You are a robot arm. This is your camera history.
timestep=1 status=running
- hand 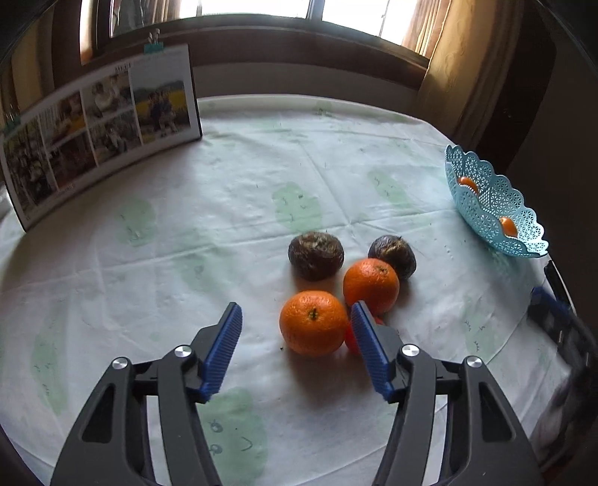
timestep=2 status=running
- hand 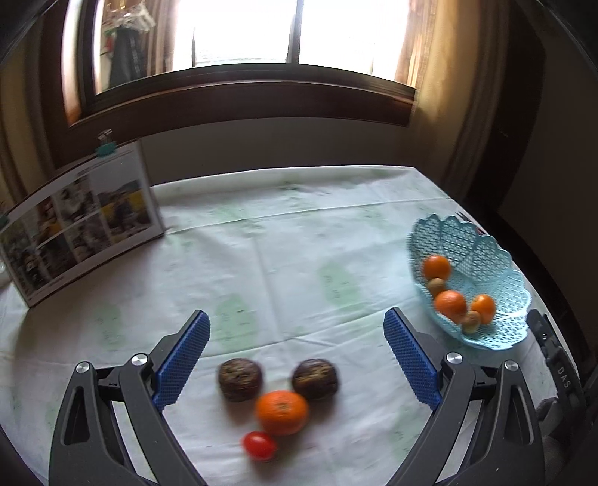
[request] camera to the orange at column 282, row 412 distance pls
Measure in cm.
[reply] 13.4
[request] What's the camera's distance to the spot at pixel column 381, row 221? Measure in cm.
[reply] 35.5
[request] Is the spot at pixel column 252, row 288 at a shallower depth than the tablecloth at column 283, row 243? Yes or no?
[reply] Yes
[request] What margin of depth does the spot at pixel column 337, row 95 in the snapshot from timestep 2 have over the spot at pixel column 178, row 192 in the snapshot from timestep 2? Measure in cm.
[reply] 26.1
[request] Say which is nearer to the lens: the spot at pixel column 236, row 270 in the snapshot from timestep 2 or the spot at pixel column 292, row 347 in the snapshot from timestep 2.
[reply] spot at pixel column 292, row 347 in the snapshot from timestep 2
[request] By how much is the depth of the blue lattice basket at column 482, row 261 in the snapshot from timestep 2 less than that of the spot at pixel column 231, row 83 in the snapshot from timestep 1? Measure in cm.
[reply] 24.0
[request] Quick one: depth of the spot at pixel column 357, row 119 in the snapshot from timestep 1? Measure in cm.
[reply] 38.3
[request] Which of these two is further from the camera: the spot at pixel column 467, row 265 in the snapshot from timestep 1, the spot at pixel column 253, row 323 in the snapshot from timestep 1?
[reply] spot at pixel column 467, row 265 in the snapshot from timestep 1
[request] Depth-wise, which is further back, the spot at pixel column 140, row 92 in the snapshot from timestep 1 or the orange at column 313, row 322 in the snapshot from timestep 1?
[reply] spot at pixel column 140, row 92 in the snapshot from timestep 1
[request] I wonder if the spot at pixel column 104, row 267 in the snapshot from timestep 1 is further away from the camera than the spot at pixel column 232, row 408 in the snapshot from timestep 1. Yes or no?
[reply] Yes
